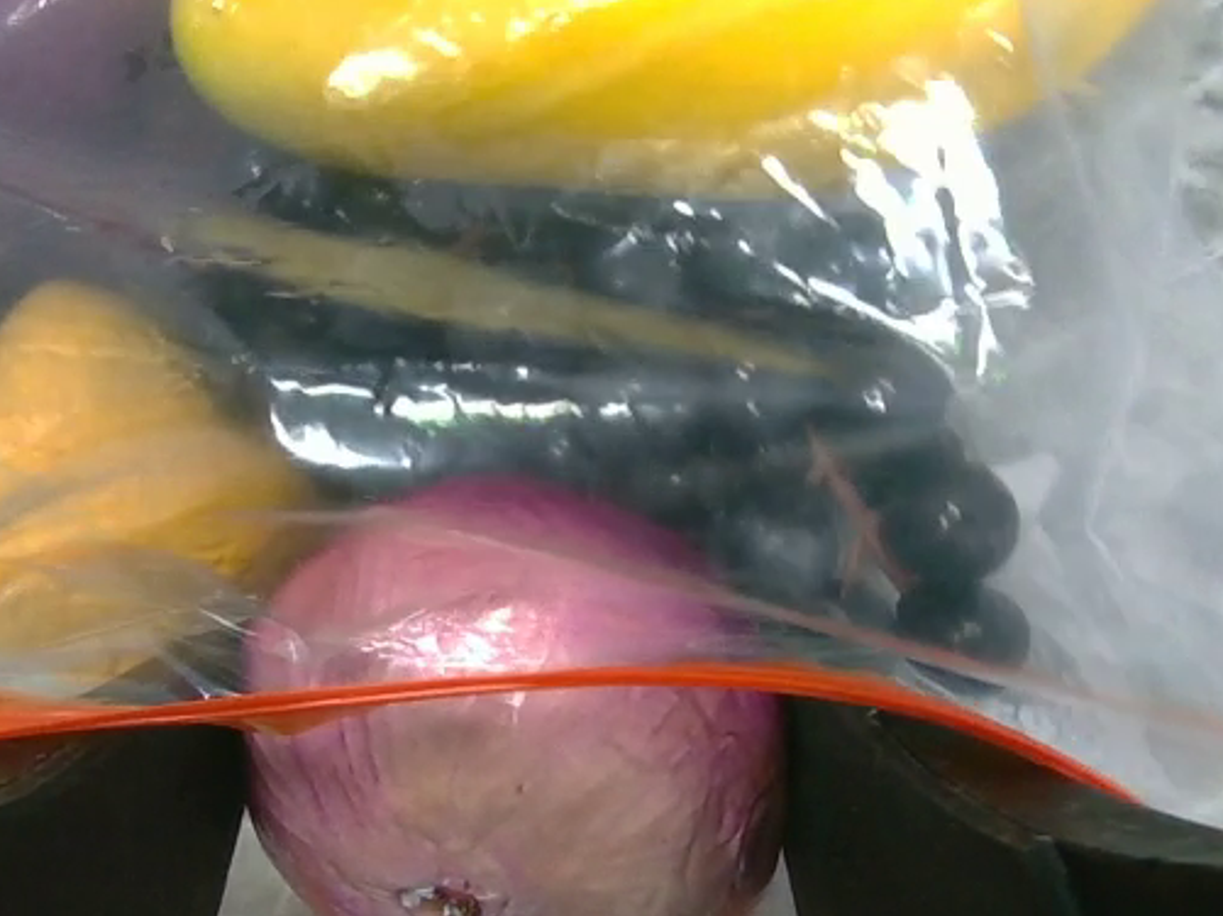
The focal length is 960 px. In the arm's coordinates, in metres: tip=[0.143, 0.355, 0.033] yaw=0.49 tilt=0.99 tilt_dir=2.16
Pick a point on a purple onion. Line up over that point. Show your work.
Purple onion: at (513, 775)
Going straight down, the gripper lands at: (509, 644)
Gap right in the picture ~ 0.009 m
Gap up in the picture ~ -0.014 m
Picture right, in the arm's axes = (cos(yaw), sin(yaw)) = (cos(0.49), sin(0.49)) = (0.882, 0.471)
Picture up, in the arm's axes = (-sin(yaw), cos(yaw)) = (-0.471, 0.882)
Move = gap right * picture right + gap up * picture up = 0.009 * (0.882, 0.471) + (-0.014) * (-0.471, 0.882) = (0.015, -0.008) m
Target = tip + move = (0.143, 0.355) + (0.015, -0.008) = (0.158, 0.347) m
Length of the move = sqrt(0.015**2 + (-0.008)**2) = 0.017 m
Lined up before moving (within 0.02 m)? 0.017 < 0.02, so yes
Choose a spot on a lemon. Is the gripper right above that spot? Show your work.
Lemon: at (599, 42)
Going straight down, the gripper lands at: (509, 644)
Gap right in the picture ~ 0.016 m
Gap up in the picture ~ 0.087 m
Picture right, in the arm's axes = (cos(yaw), sin(yaw)) = (cos(0.49), sin(0.49)) = (0.882, 0.471)
Picture up, in the arm's axes = (-sin(yaw), cos(yaw)) = (-0.471, 0.882)
Move = gap right * picture right + gap up * picture up = 0.016 * (0.882, 0.471) + 0.087 * (-0.471, 0.882) = (-0.027, 0.084) m
Target = tip + move = (0.143, 0.355) + (-0.027, 0.084) = (0.116, 0.439) m
Length of the move = sqrt((-0.027)**2 + 0.084**2) = 0.088 m
Lined up (within 0.02 m)? 0.088 >= 0.02, so no
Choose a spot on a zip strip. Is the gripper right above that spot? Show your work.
Zip strip: at (477, 687)
Going straight down, the gripper lands at: (509, 644)
Gap right in the picture ~ 0.006 m, after correcting for the viewing angle (in raw pixels, the point is left of the landing spot)
Gap up in the picture ~ -0.004 m
Picture right, in the arm's axes = (cos(yaw), sin(yaw)) = (cos(0.49), sin(0.49)) = (0.882, 0.471)
Picture up, in the arm's axes = (-sin(yaw), cos(yaw)) = (-0.471, 0.882)
Move = gap right * picture right + gap up * picture up = 0.006 * (0.882, 0.471) + (-0.004) * (-0.471, 0.882) = (0.007, -0.001) m
Target = tip + move = (0.143, 0.355) + (0.007, -0.001) = (0.150, 0.354) m
Length of the move = sqrt(0.007**2 + (-0.001)**2) = 0.007 m
Lined up (within 0.02 m)? 0.007 < 0.02, so yes
